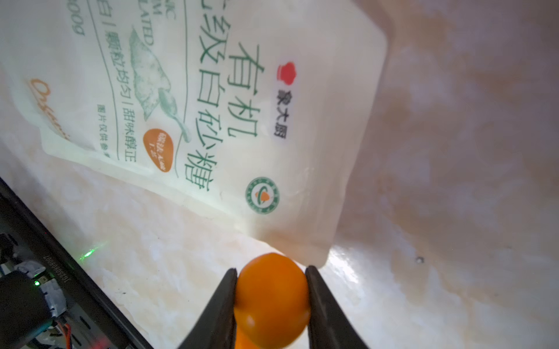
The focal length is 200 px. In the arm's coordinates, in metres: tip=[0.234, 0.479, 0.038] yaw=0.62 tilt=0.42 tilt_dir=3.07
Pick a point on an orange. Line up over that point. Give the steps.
Orange: pixel (272, 307)
Where the gripper would land: (270, 277)
Gap right in the picture ≈ 0.008 m
Gap up in the picture ≈ 0.005 m (measured in the arm's xy plane; from this camera angle, the point appears below the landing spot)
Picture right, in the arm's axes = (cos(yaw), sin(yaw)) = (cos(0.62), sin(0.62)) = (0.814, 0.581)
Picture up, in the arm's axes = (-sin(yaw), cos(yaw)) = (-0.581, 0.814)
Move = gap right · picture right + gap up · picture up = 0.008 · (0.814, 0.581) + 0.005 · (-0.581, 0.814) = (0.004, 0.009) m
Target = tip + move = (0.234, 0.479) + (0.004, 0.009) = (0.238, 0.488) m
Length of the move = √(0.004² + 0.009²) = 0.010 m
Already lined up (within 0.02 m)? 0.010 < 0.02, so yes
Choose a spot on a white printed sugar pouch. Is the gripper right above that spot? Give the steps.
White printed sugar pouch: pixel (210, 101)
Where the gripper would land: (270, 277)
Gap right in the picture ≈ -0.037 m
Gap up in the picture ≈ 0.079 m
Picture right, in the arm's axes = (cos(yaw), sin(yaw)) = (cos(0.62), sin(0.62)) = (0.814, 0.581)
Picture up, in the arm's axes = (-sin(yaw), cos(yaw)) = (-0.581, 0.814)
Move = gap right · picture right + gap up · picture up = -0.037 · (0.814, 0.581) + 0.079 · (-0.581, 0.814) = (-0.076, 0.043) m
Target = tip + move = (0.234, 0.479) + (-0.076, 0.043) = (0.158, 0.522) m
Length of the move = √((-0.076)² + 0.043²) = 0.087 m
Lined up (within 0.02 m)? 0.087 ≥ 0.02, so no
